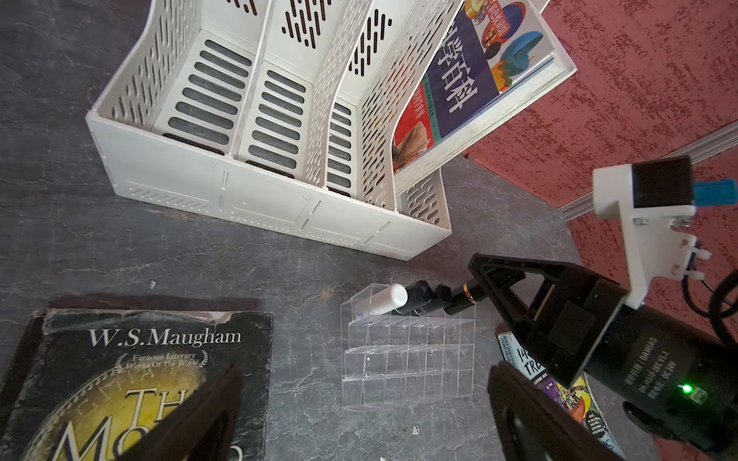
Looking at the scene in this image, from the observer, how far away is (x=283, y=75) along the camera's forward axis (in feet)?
1.27

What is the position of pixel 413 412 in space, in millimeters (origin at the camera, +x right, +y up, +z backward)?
(53, -191, -288)

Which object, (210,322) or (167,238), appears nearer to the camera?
(210,322)

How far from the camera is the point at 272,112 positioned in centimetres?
35.1

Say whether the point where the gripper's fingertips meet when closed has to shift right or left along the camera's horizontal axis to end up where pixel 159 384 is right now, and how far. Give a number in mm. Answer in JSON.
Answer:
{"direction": "left", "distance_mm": 145}

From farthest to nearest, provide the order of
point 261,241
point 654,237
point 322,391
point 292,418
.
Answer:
point 261,241, point 322,391, point 292,418, point 654,237

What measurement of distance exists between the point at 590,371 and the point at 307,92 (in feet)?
1.43

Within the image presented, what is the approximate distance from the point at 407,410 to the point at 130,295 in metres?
0.28

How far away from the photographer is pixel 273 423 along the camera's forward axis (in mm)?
220

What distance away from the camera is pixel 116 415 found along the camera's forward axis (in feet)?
0.54

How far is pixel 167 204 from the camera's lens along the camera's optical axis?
24.1cm

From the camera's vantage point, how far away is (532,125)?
22.13 inches

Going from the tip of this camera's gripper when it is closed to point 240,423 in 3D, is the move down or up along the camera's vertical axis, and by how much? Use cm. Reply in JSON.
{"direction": "down", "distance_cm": 8.5}

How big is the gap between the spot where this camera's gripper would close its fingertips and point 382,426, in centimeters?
21.9

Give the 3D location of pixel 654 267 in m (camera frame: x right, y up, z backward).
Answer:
(0.183, -0.023, -0.165)

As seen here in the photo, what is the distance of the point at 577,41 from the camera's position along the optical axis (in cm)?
42.5

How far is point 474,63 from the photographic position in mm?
269

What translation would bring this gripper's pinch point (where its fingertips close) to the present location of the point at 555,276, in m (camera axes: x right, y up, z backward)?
(0.132, 0.019, -0.085)

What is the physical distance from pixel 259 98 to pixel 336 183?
148 millimetres

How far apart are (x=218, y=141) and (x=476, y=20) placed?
31.2cm

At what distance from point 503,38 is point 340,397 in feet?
1.19

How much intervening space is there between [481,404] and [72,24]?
61.6 cm

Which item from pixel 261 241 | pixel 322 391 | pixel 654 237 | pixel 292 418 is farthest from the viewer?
pixel 261 241

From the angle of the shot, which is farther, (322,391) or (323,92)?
(323,92)

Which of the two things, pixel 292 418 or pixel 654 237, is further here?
pixel 292 418

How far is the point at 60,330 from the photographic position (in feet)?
0.55

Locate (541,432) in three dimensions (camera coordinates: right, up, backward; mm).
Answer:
(46, -50, -68)
